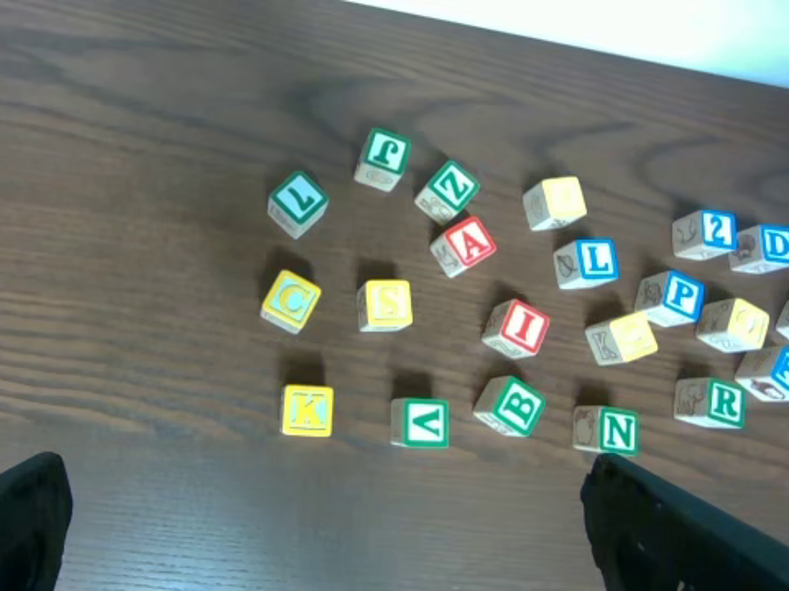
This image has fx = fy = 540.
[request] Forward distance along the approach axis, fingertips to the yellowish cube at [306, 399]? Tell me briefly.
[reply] 7.8 inches or so.
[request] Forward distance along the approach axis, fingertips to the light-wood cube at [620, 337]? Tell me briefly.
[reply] 10.0 inches or so.
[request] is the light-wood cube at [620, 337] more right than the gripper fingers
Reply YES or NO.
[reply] YES
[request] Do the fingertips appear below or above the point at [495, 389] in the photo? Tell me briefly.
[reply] In the photo, the fingertips are below the point at [495, 389].
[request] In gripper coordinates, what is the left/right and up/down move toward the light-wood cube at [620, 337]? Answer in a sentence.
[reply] Move 8.3 inches to the right and 4.7 inches down.
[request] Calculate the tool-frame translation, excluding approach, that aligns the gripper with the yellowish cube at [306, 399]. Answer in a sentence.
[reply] Aligning the claw with the yellowish cube at [306, 399] in gripper coordinates takes 0.4 inches to the left and 5.2 inches down.
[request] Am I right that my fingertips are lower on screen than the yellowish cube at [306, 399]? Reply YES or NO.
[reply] YES.
